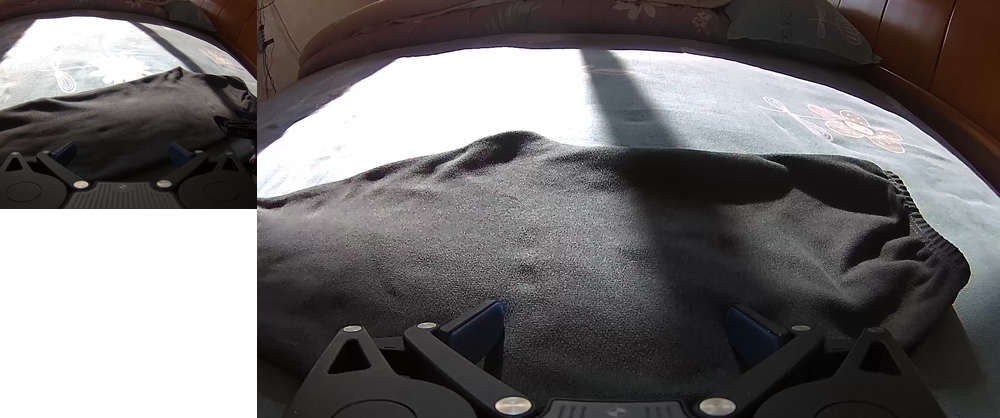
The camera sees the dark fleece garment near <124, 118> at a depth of 21 centimeters.
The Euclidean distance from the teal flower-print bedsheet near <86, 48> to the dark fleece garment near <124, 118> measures 26 centimeters.
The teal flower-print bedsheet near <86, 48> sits 36 centimeters from the camera.
